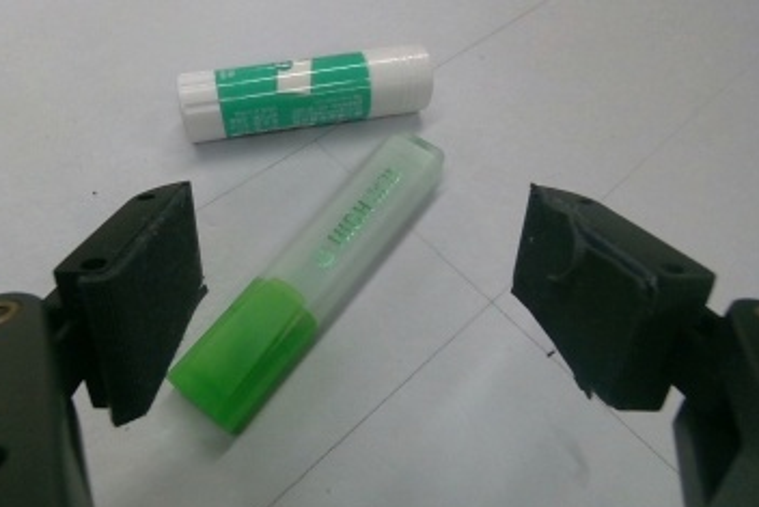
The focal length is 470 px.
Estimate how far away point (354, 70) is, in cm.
17.4
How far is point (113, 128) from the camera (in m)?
0.189
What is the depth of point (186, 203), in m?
0.103
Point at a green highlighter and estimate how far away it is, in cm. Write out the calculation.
Position in the image: (311, 275)
Edges: (285, 248), (343, 303)
Span in the image = √((343 − 285)² + (303 − 248)²) = 80 px
Physical span ≈ 2.5 cm
Depth = focal length × physical span ÷ span in the image = 470 × 2.5 ÷ 80 = 14.7 cm
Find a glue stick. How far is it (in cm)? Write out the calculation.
Position in the image: (305, 91)
Edges: (179, 109), (432, 77)
Span in the image = √((432 − 179)² + (109 − 77)²) = 255 px
Physical span ≈ 9.5 cm
Depth = focal length × physical span ÷ span in the image = 470 × 9.5 ÷ 255 = 17.5 cm
